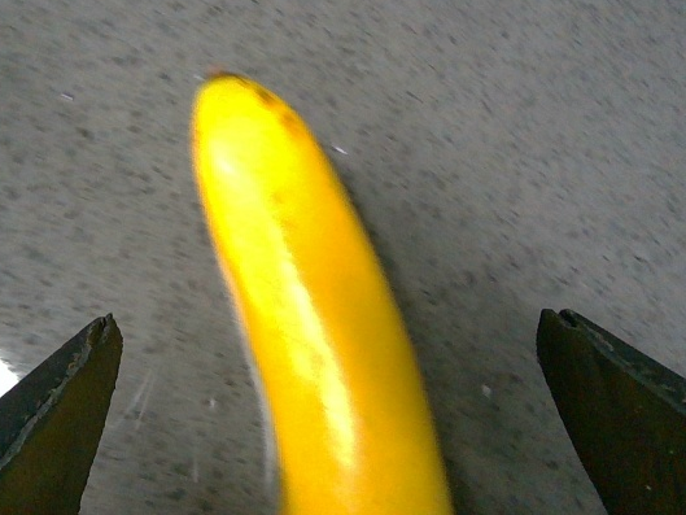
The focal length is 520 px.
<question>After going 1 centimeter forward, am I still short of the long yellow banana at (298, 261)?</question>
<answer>Yes</answer>
